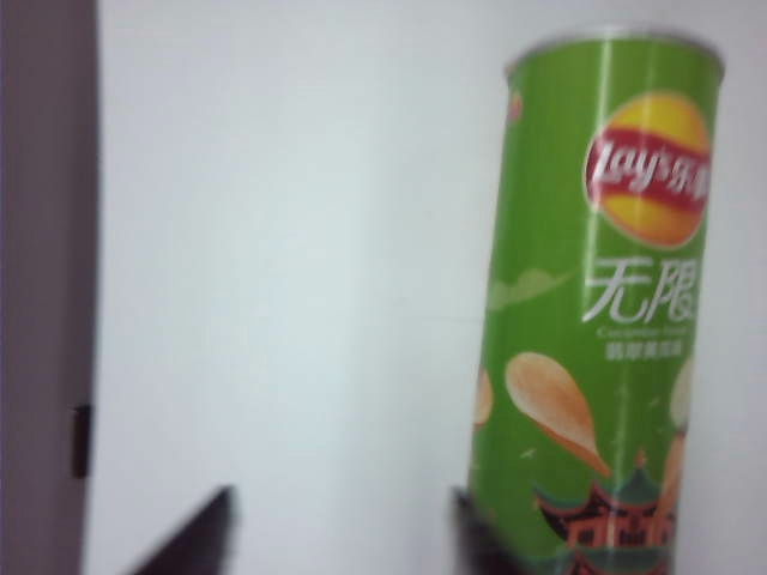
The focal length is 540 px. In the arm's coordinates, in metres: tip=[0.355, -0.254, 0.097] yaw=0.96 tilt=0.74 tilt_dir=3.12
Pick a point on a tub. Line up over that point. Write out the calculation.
Tub: at (605, 301)
Going straight down, the gripper lands at: (471, 440)
Offset right in the image ≈ 0.037 m
Offset up in the image ≈ 0.039 m
Image right, in the arm's axes = (cos(yaw), sin(yaw)) = (cos(0.96), sin(0.96)) = (0.574, 0.819)
Image up, in the arm's axes = (-sin(yaw), cos(yaw)) = (-0.819, 0.574)
Move = offset right × image right + offset up × image up = 0.037 × (0.574, 0.819) + 0.039 × (-0.819, 0.574) = (-0.011, 0.053) m
Goal = tip + move = (0.355, -0.254) + (-0.011, 0.053) = (0.344, -0.201) m
Distance to move = √((-0.011)² + 0.053²) = 0.054 m
Lined up before moving (within 0.02 m)? 0.054 ≥ 0.02, so no
